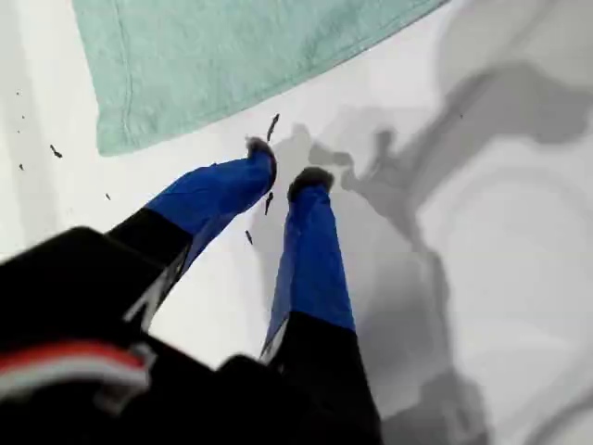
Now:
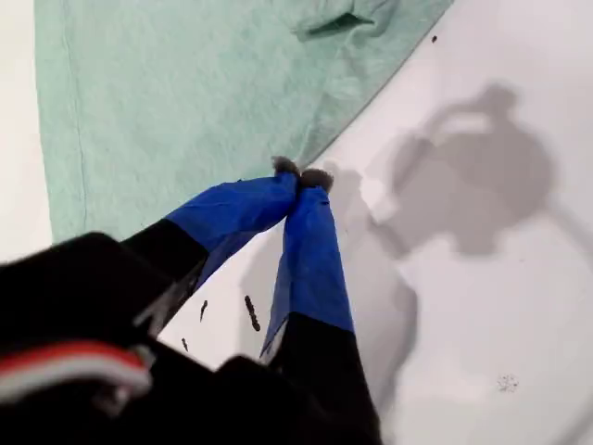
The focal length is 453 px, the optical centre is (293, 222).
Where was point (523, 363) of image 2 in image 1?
out of view
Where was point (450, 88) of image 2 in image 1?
out of view
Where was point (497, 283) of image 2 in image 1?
out of view
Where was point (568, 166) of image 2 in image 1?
out of view
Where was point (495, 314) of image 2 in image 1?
out of view
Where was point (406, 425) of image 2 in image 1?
[505, 352]
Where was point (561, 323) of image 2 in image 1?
out of view
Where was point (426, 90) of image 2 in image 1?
out of view
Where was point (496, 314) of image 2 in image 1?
out of view
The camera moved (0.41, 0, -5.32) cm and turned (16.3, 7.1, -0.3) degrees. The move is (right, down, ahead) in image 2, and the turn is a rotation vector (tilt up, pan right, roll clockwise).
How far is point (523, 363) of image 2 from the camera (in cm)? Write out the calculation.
Same point in image 1: out of view, so can't triangulate
Estimated depth ≈ 18.3 cm
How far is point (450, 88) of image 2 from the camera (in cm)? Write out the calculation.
Same point in image 1: out of view, so can't triangulate
Estimated depth ≈ 19.7 cm
